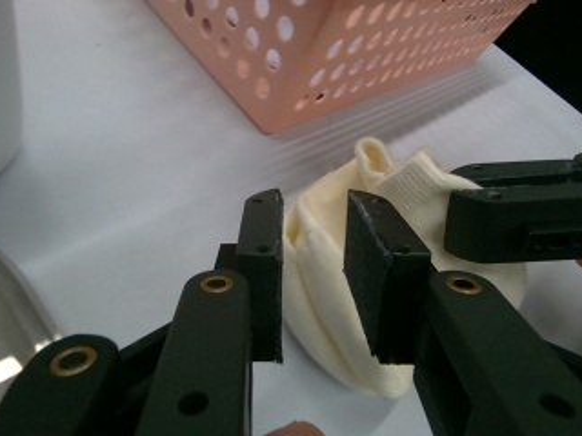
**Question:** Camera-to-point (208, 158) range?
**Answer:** 0.178 m

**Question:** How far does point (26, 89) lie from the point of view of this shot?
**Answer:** 0.159 m

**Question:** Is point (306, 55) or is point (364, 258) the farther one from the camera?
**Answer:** Point (306, 55)

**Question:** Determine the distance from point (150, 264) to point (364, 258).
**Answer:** 0.084 m

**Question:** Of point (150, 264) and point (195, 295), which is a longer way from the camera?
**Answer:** Point (150, 264)

